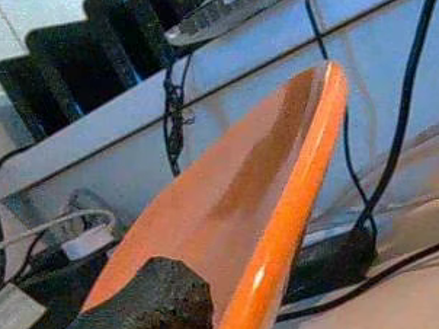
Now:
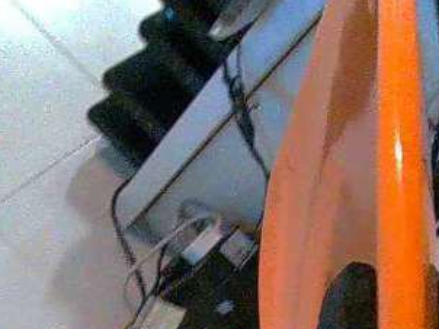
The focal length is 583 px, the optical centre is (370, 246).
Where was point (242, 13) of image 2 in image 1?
[205, 28]
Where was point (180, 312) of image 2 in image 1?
[40, 309]
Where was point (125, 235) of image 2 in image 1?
[0, 206]
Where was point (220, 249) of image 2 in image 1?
[106, 253]
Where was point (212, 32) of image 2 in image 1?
[168, 35]
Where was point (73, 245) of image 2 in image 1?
out of view
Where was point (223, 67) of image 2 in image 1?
[166, 71]
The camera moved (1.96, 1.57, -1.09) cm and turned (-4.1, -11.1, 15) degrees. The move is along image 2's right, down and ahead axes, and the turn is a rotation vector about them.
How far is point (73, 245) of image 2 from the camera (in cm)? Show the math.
Same point in image 1: out of view, so can't triangulate
Estimated depth ~ 79.9 cm
